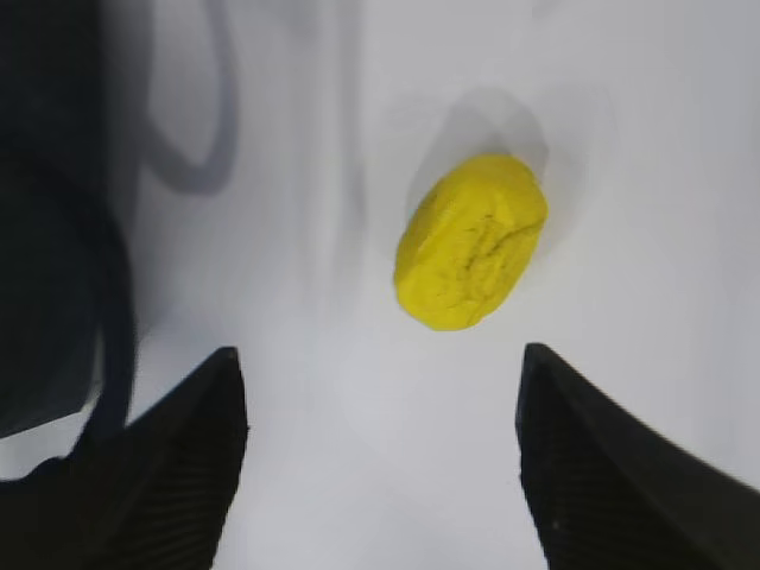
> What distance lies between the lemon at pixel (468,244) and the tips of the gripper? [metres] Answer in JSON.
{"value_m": 0.107}
